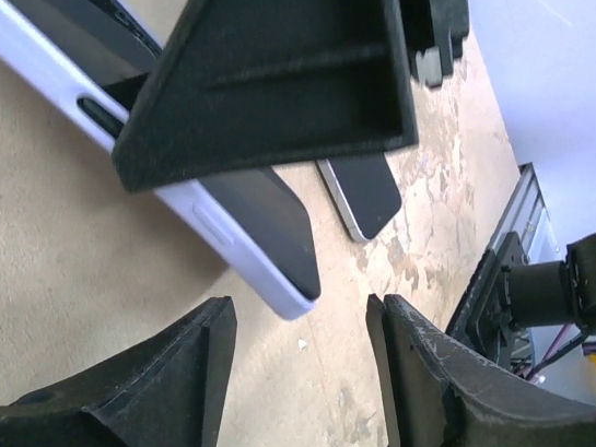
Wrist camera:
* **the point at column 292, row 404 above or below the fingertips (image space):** Below.
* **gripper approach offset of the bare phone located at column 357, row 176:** 14.5 centimetres.
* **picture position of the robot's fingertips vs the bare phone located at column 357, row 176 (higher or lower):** Lower.
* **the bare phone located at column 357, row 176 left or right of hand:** Right.
